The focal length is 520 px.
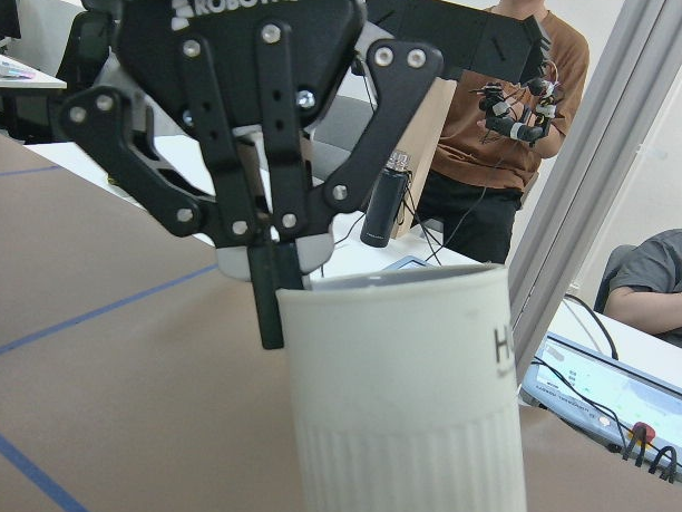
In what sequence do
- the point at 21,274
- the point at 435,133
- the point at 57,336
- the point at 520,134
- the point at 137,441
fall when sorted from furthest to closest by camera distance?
the point at 520,134 > the point at 435,133 > the point at 21,274 > the point at 57,336 > the point at 137,441

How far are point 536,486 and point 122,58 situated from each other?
51.2 cm

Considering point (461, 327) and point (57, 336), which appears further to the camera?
point (57, 336)

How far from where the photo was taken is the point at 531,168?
5.290 ft

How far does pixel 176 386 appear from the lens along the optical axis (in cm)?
50.2

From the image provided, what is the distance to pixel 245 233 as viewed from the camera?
177 mm

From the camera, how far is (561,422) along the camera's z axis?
23.28 inches

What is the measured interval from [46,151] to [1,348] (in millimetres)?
908

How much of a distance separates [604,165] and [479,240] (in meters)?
1.114

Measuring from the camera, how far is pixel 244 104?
0.170m

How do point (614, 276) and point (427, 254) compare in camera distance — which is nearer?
point (427, 254)

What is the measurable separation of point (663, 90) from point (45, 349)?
24.30 inches

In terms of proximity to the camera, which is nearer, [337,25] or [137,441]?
[337,25]

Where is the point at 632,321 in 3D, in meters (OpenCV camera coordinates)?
(0.710, 0.160, 1.249)

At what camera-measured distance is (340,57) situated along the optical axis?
6.49 inches

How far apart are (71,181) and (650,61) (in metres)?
0.849

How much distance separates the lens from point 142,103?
18.5cm

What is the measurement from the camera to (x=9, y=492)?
14.35 inches

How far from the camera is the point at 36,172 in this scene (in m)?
0.877

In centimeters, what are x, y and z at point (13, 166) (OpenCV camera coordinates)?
(-55.4, -15.1, 87.6)

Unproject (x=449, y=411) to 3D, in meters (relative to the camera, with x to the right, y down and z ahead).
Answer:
(0.031, 0.044, 0.147)

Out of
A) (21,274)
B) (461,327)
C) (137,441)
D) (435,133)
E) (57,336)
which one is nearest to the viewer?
(461,327)

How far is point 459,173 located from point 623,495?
3.859 feet
